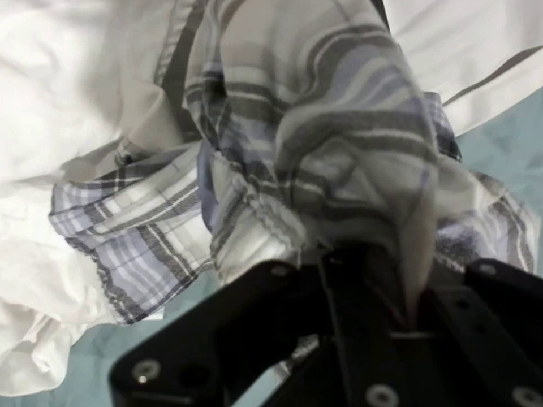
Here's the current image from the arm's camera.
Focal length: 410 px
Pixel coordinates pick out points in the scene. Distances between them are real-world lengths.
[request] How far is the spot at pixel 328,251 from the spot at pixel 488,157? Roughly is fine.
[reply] roughly 302 mm
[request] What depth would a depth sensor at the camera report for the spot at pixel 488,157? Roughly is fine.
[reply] roughly 372 mm
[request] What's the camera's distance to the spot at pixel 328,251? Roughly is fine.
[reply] roughly 135 mm
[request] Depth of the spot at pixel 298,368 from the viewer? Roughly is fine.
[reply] roughly 89 mm
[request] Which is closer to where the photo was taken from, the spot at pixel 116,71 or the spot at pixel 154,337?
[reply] the spot at pixel 154,337
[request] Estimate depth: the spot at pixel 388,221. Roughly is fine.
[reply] roughly 125 mm
